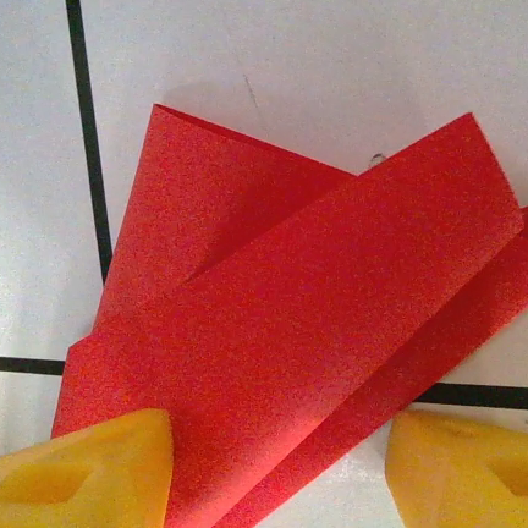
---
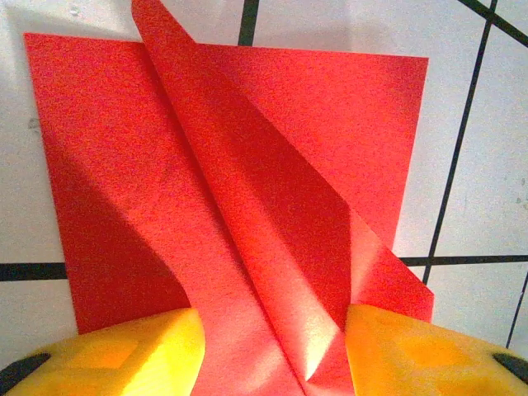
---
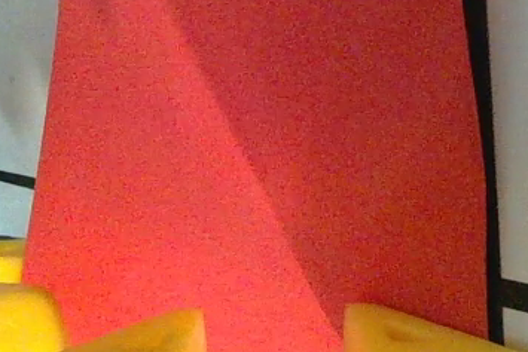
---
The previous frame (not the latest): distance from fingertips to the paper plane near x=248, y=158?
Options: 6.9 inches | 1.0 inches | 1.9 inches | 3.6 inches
1.9 inches

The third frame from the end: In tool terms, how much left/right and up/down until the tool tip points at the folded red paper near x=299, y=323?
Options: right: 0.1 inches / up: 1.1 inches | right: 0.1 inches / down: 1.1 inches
right: 0.1 inches / up: 1.1 inches

